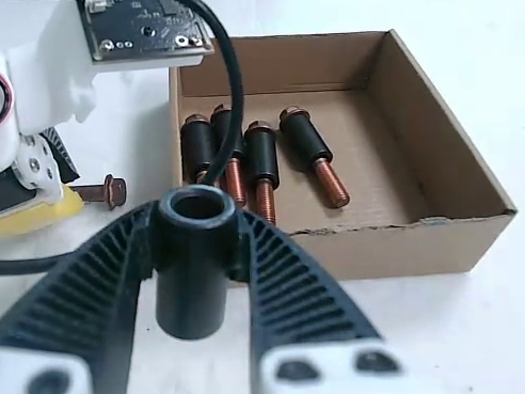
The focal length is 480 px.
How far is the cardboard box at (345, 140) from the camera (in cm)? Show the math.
Actual size ≈ 16.6 cm
Edge pixels: (276, 37), (433, 272)
Size in the image = sqrt((433 - 276)^2 + (272 - 37)^2) = 283 px
Distance from the camera = focal length * actual size / size in the image = 480 * 16.6 / 283 = 28.2 cm
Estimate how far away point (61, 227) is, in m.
0.263
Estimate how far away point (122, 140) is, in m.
0.313
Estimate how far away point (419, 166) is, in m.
0.284
